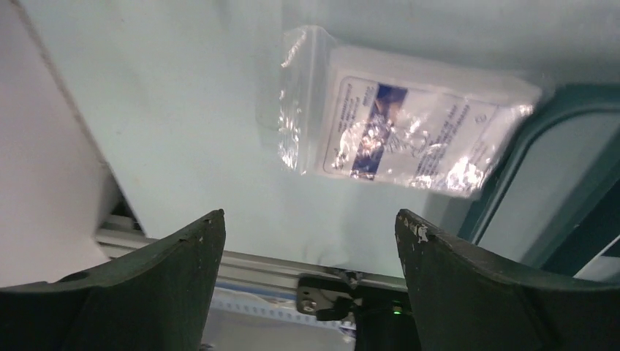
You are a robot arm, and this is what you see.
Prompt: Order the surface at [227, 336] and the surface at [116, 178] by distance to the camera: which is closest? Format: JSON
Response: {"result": "surface at [116, 178]"}

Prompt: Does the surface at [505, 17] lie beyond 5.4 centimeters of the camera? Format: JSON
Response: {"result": true}

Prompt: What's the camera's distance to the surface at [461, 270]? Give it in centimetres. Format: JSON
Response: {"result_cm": 8.2}

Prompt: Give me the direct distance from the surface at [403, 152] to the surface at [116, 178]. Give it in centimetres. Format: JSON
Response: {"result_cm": 22.7}

